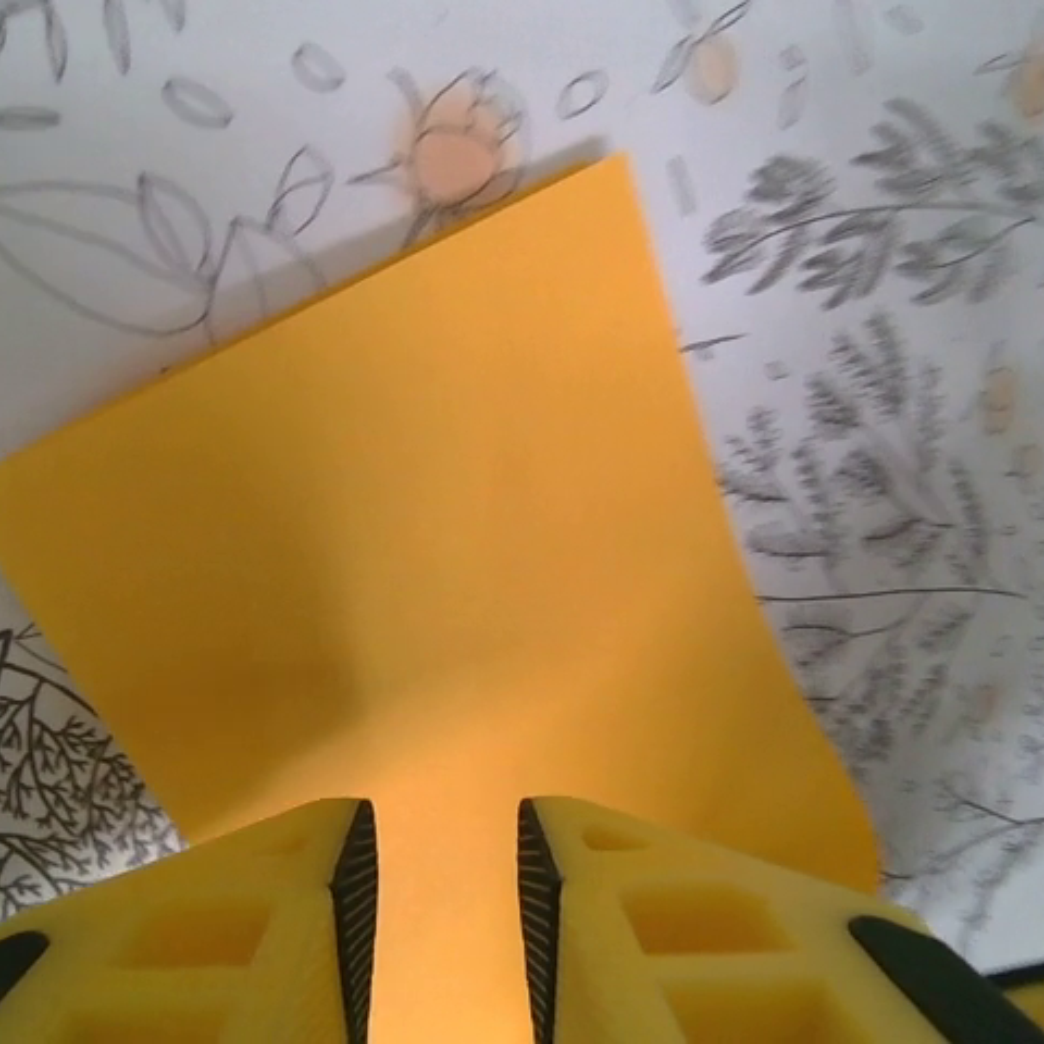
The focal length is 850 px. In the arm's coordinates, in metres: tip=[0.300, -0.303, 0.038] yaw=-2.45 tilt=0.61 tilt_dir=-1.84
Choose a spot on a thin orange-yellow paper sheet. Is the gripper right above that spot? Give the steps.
Thin orange-yellow paper sheet: pixel (403, 555)
Going straight down, the gripper lands at: (361, 764)
Offset right in the picture ~ 0.007 m
Offset up in the picture ~ 0.028 m
Picture right, in the arm's axes = (cos(yaw), sin(yaw)) = (cos(-2.45), sin(-2.45)) = (-0.770, -0.638)
Picture up, in the arm's axes = (-sin(yaw), cos(yaw)) = (0.638, -0.770)
Move = offset right * picture right + offset up * picture up = 0.007 * (-0.770, -0.638) + 0.028 * (0.638, -0.770) = (0.012, -0.026) m
Goal = tip + move = (0.300, -0.303) + (0.012, -0.026) = (0.312, -0.329) m
Length of the move = sqrt(0.012**2 + (-0.026)**2) = 0.029 m
Lined up (within 0.02 m)? 0.029 >= 0.02, so no
